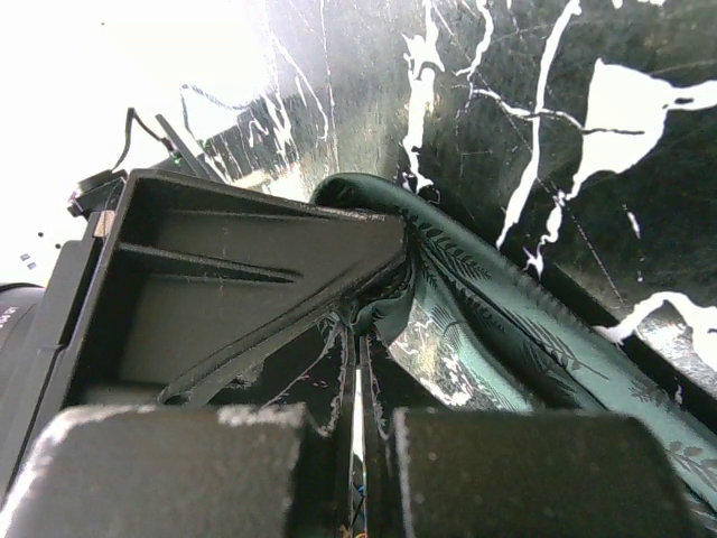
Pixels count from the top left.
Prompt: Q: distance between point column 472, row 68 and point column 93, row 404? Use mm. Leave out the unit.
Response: 114

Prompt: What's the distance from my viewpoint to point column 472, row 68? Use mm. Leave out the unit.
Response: 89

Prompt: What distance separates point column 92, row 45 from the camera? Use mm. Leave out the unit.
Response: 625

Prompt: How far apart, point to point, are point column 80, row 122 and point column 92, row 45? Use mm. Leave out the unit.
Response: 128

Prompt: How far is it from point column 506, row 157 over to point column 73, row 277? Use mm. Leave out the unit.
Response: 120

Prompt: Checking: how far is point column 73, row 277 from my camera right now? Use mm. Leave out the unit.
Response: 123

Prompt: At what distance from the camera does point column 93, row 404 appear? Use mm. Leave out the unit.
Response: 103

